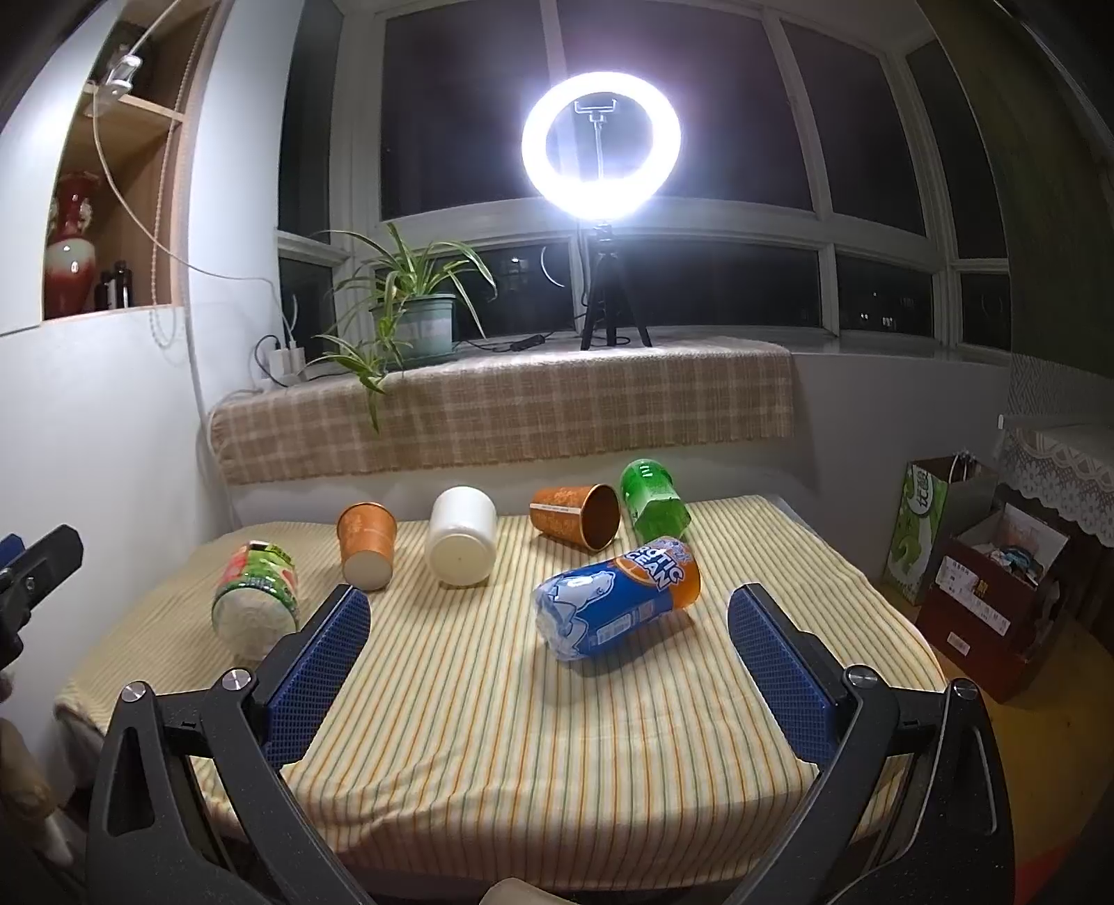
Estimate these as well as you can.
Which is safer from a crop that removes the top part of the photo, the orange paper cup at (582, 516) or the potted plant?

the orange paper cup

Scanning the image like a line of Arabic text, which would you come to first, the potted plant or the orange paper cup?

the orange paper cup

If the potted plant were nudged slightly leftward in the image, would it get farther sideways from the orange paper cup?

yes

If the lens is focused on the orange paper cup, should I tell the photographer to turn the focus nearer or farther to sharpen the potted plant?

farther

